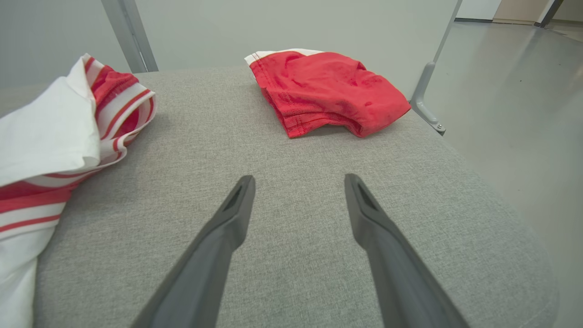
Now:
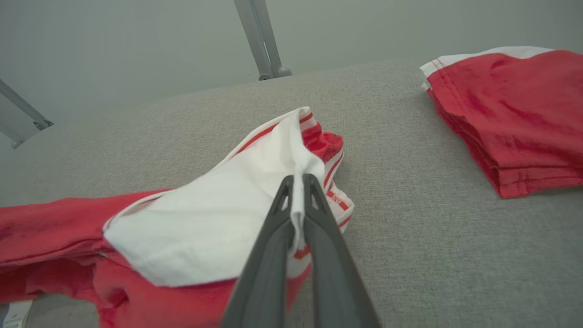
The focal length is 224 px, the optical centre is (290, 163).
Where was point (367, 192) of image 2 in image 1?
[196, 141]
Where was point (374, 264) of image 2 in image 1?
[189, 184]
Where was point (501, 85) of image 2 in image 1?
[292, 70]
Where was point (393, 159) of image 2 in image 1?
[222, 120]
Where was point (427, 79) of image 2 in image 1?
[249, 66]
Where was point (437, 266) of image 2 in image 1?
[237, 179]
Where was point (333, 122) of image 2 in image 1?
[180, 99]
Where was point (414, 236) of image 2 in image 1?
[225, 164]
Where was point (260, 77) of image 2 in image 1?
hidden
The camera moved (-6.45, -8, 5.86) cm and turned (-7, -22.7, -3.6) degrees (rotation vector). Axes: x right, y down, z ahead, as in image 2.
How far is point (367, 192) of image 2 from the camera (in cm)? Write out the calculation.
Match in image 1: (196, 141)
Lens distortion: small
Corrected for the turn = (196, 141) rotated by (7, 22.7, 3.6) degrees = (291, 113)
Disparity in y = 113 - 192 = -79 px
Pixels from centre = 113 - 163 = -50 px
Depth = (focal length * move down - pixels from centre * move ahead) / disparity = (224 * (-8) - (-50) * 5.86) / (-79) = (-1792 - (-293)) / (-79) = -1499 / (-79) = 19.0 cm
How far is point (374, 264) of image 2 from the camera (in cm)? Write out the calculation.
Match in image 1: (189, 184)
Lens distortion: small
Corrected for the turn = (189, 184) rotated by (7, 22.7, 3.6) degrees = (284, 152)
Disparity in y = 152 - 264 = -112 px
Pixels from centre = 152 - 163 = -11 px
Depth = (focal length * move down - pixels from centre * move ahead) / disparity = (224 * (-8) - (-11) * 5.86) / (-112) = (-1792 - (-64.46)) / (-112) = -1727.54 / (-112) = 15.4 cm
